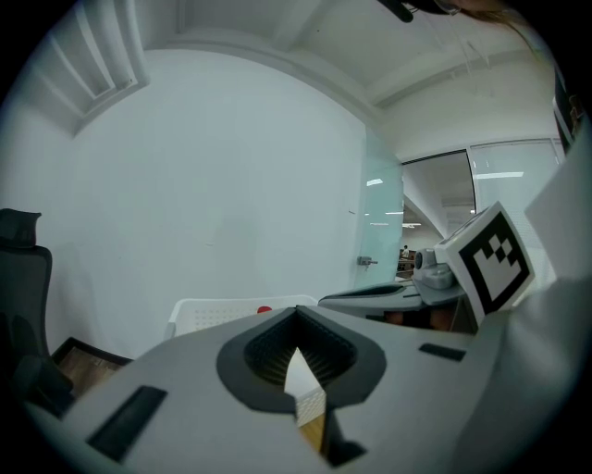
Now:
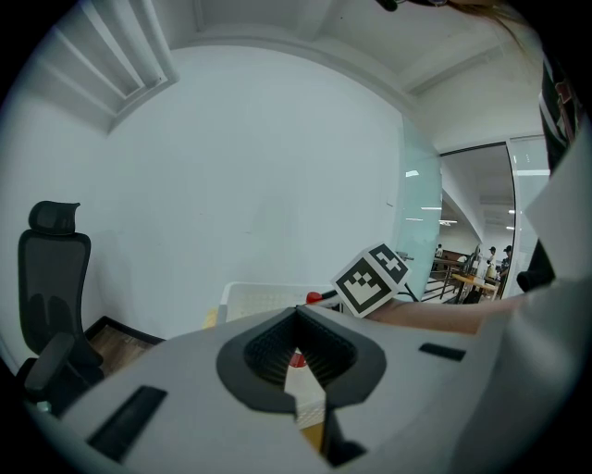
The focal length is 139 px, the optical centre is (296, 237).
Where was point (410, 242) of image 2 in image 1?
[372, 246]
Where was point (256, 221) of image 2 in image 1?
[217, 233]
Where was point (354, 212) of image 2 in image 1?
[317, 221]
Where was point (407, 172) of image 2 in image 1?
[369, 181]
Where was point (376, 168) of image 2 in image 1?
[338, 178]
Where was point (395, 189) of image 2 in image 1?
[357, 197]
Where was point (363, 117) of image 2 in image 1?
[328, 128]
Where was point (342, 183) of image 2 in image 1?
[304, 193]
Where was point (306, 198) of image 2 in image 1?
[268, 208]
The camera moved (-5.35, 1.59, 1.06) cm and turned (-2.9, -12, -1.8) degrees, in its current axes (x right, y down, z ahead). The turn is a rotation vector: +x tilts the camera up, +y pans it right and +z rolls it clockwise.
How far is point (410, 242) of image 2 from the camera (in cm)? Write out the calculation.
In image 1: (372, 246)
Lens distortion: too large to triangulate
Estimated depth ≈ 113.1 cm
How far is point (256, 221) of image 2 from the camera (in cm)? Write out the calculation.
In image 1: (217, 233)
Lens distortion: too large to triangulate
Estimated depth ≈ 77.2 cm
